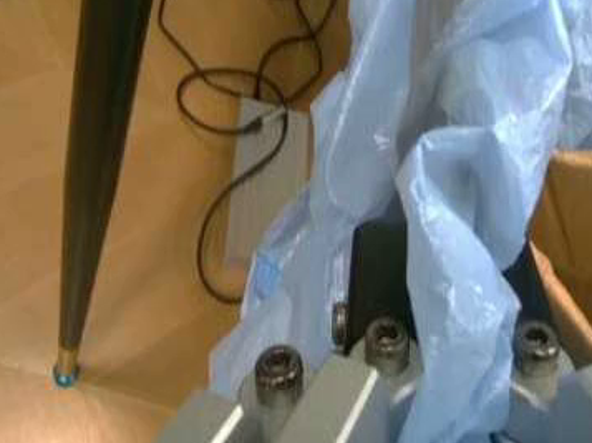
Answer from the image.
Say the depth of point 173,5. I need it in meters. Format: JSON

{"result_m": 1.116}

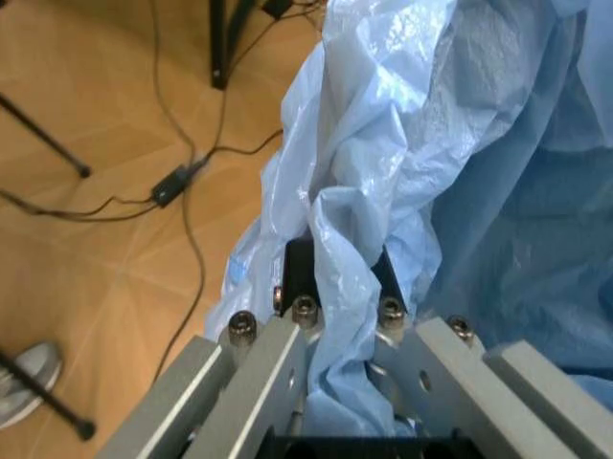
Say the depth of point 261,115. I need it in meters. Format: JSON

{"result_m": 1.212}

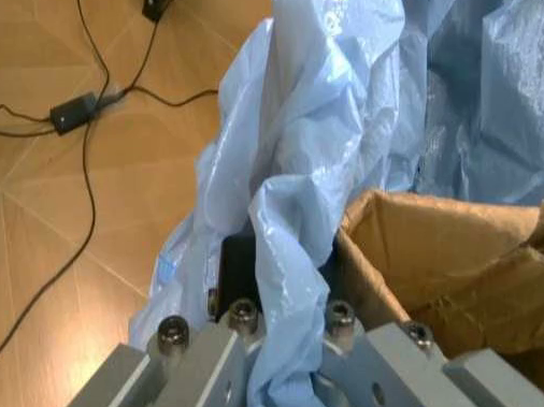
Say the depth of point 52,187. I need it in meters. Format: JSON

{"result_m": 0.850}

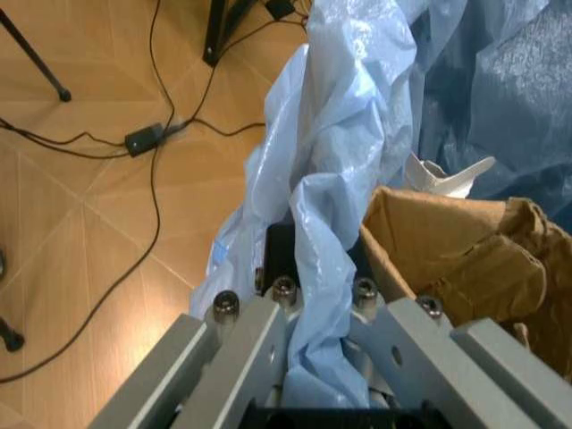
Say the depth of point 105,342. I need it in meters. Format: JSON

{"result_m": 0.754}

